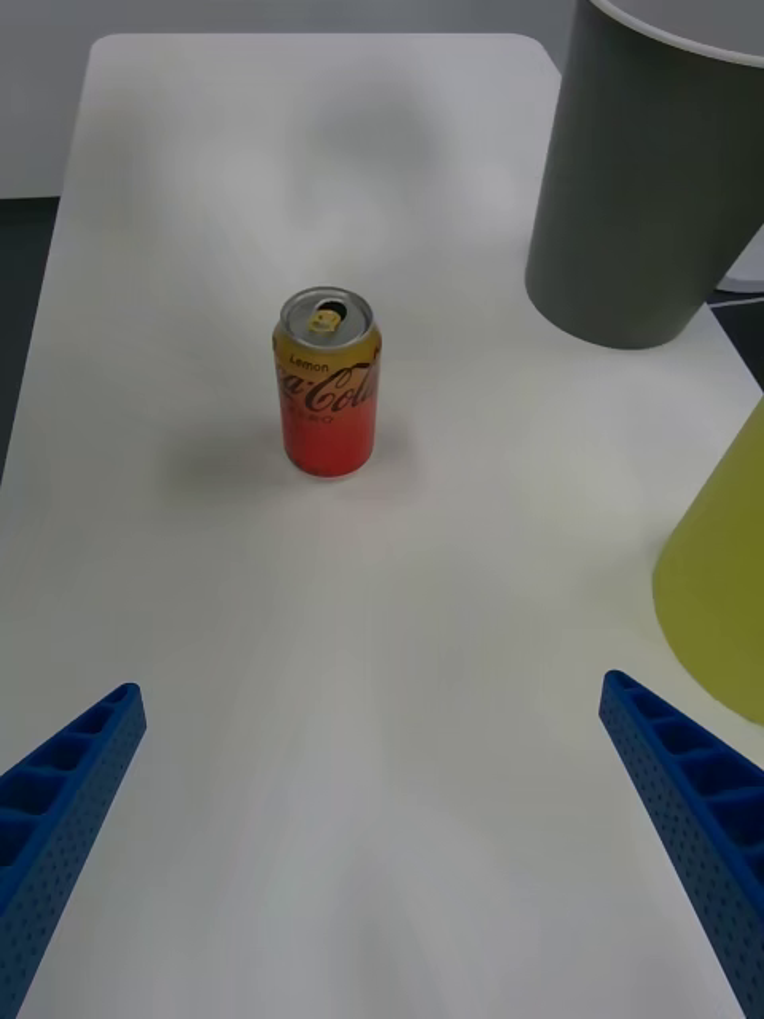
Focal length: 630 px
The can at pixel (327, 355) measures six centimetres across.
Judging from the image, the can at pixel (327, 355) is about thirteen centimetres long.
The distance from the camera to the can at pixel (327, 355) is thirty-five centimetres.
